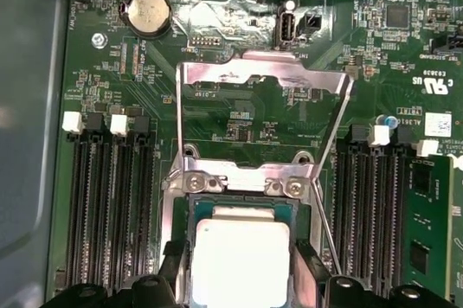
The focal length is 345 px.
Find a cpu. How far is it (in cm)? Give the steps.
Position in the image: (239, 257)
Endpoints: (191, 267), (289, 267)
Size in the image = 289 - 191 = 98 px
Real size ≈ 4.3 cm
Depth = focal length * real size / size in the image = 345 * 4.3 / 98 = 15.1 cm
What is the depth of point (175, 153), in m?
0.17
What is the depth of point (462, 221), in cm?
16.6
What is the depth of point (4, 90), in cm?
12.5
